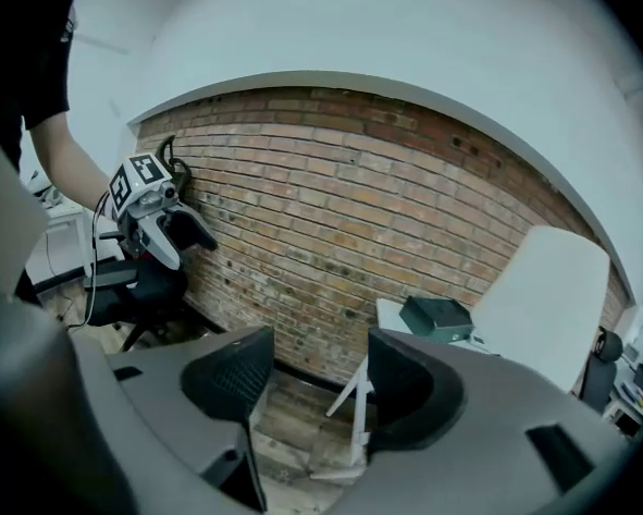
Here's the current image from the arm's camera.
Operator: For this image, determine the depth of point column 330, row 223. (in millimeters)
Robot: I'd estimate 609 millimeters.
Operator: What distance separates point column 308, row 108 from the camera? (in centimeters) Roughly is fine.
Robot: I'd estimate 50 centimeters.
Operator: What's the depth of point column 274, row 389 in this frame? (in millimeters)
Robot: I'd estimate 824 millimeters.
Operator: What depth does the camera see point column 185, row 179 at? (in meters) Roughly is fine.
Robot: The depth is 0.56 meters.
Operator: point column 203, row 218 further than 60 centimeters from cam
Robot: Yes.
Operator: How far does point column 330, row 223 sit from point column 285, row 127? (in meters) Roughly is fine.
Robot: I'd say 0.43 meters.
